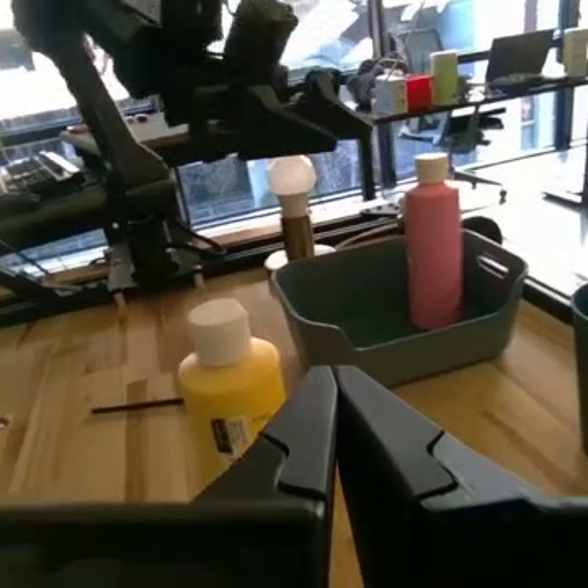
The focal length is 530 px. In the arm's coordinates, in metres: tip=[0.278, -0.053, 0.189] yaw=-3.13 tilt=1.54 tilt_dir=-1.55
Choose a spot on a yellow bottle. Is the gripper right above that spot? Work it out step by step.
Yellow bottle: at (232, 381)
Where the gripper would land: below the image
Gap right in the image ≈ -0.050 m
Gap up in the image ≈ 0.114 m
Image right, in the arm's axes = (cos(yaw), sin(yaw)) = (cos(-3.13), sin(-3.13)) = (-1.000, -0.012)
Image up, in the arm's axes = (-sin(yaw), cos(yaw)) = (0.012, -1.000)
Move = gap right × image right + gap up × image up = -0.050 × (-1.000, -0.012) + 0.114 × (0.012, -1.000) = (0.051, -0.113) m
Target = tip + move = (0.278, -0.053) + (0.051, -0.113) = (0.329, -0.166) m
Distance to move = √(0.051² + (-0.113)²) = 0.124 m
Lined up (within 0.02 m)? 0.124 ≥ 0.02, so no
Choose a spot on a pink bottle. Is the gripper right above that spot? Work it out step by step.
Pink bottle: at (432, 213)
Where the gripper would land: below the image
Gap right in the image ≈ 0.099 m
Gap up in the image ≈ 0.363 m
Image right, in the arm's axes = (cos(yaw), sin(yaw)) = (cos(-3.13), sin(-3.13)) = (-1.000, -0.012)
Image up, in the arm's axes = (-sin(yaw), cos(yaw)) = (0.012, -1.000)
Move = gap right × image right + gap up × image up = 0.099 × (-1.000, -0.012) + 0.363 × (0.012, -1.000) = (-0.095, -0.364) m
Target = tip + move = (0.278, -0.053) + (-0.095, -0.364) = (0.183, -0.417) m
Distance to move = √((-0.095)² + (-0.364)²) = 0.376 m
Lined up (within 0.02 m)? 0.376 ≥ 0.02, so no
